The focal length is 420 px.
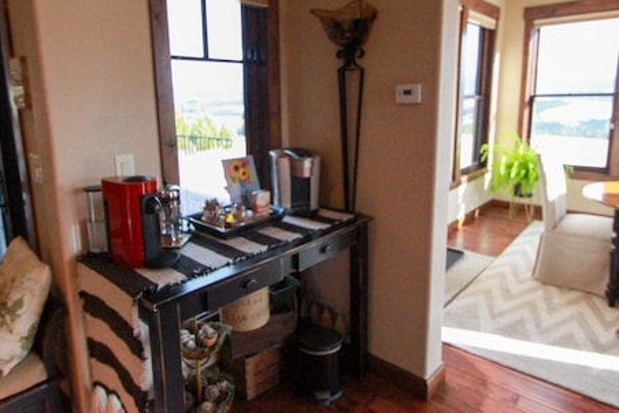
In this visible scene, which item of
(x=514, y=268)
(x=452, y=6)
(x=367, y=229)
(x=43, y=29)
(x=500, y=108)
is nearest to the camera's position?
(x=43, y=29)

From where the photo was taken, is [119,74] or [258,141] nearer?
[119,74]

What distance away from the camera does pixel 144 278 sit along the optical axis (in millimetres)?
1432

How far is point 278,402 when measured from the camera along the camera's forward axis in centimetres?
210

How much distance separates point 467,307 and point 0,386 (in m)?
2.69

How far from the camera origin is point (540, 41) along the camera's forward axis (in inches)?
192

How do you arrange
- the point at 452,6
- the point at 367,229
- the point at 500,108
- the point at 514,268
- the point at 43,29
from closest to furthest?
the point at 43,29, the point at 452,6, the point at 367,229, the point at 514,268, the point at 500,108

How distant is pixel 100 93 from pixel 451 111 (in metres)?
1.49

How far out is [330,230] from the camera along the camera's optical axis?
1.94 m

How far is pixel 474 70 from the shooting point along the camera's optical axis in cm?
480

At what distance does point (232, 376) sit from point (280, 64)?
1662mm

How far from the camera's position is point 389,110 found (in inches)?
76.8

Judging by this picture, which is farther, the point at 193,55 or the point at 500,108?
the point at 500,108

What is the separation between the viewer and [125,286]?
1.38 metres

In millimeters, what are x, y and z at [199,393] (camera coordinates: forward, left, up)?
(1912, 493, -829)

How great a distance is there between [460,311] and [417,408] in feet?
3.59

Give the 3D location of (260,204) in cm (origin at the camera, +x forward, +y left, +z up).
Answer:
(202, 24, 1)

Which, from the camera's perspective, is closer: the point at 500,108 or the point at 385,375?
the point at 385,375

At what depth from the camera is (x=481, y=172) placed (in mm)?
5091

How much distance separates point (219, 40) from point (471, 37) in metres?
3.56

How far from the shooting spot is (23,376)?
1.58m

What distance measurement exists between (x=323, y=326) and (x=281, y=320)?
366mm

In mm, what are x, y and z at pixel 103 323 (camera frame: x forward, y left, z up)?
(1543, 753, -424)
